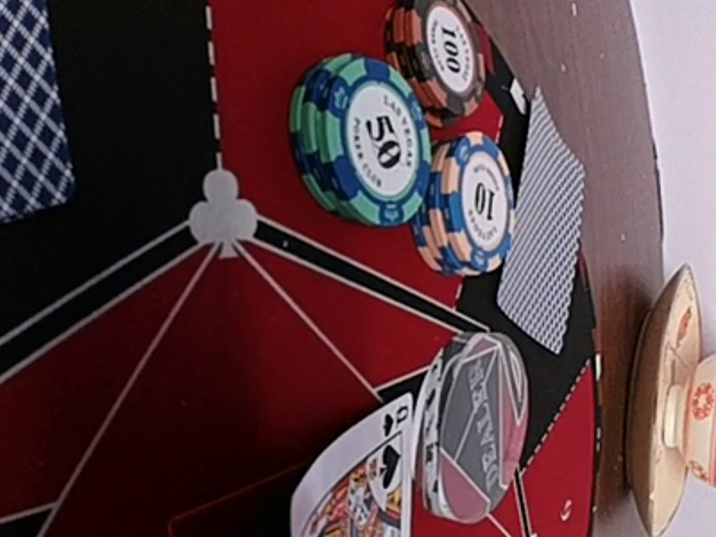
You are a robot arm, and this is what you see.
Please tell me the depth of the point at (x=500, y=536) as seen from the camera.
8.4 inches
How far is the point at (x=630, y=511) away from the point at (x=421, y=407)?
13.2 inches
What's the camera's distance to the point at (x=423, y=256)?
6.7 inches
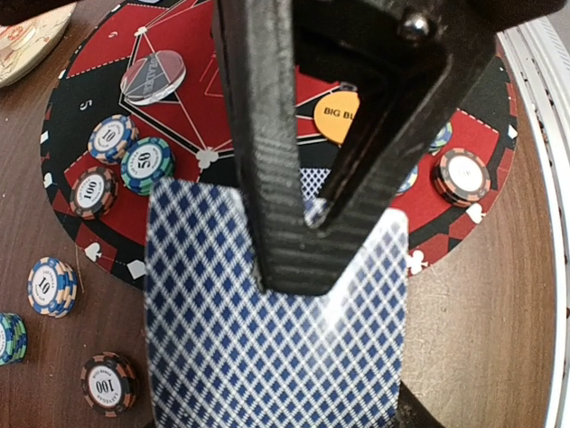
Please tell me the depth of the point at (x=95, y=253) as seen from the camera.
7.2 inches
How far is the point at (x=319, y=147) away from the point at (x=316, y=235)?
5.8 inches
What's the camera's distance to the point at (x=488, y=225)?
6.9 inches
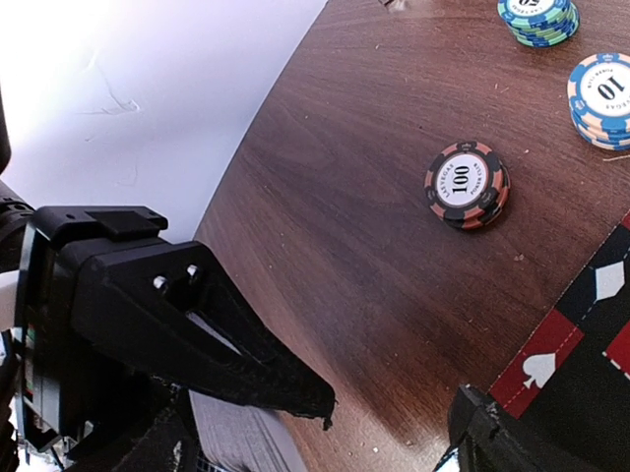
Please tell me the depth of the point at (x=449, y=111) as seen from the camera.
6.7 inches
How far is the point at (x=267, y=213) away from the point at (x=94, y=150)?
10.7 inches
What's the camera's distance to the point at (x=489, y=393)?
4.4 inches
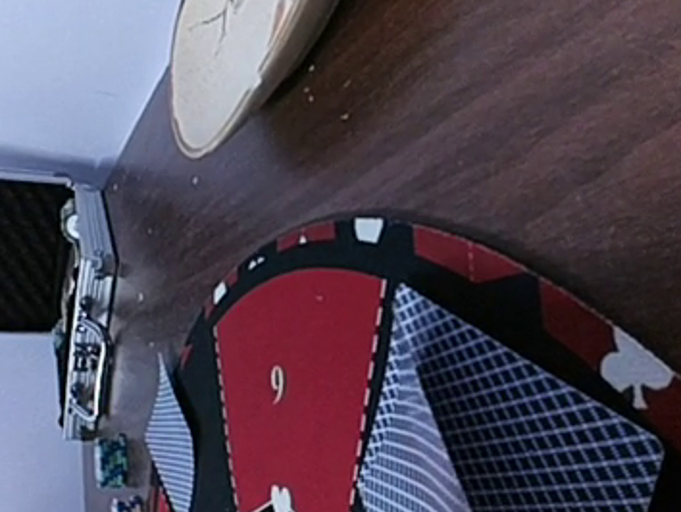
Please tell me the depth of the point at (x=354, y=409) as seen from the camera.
7.2 inches
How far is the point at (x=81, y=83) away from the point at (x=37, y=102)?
2.6 inches
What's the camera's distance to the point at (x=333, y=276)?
7.9 inches
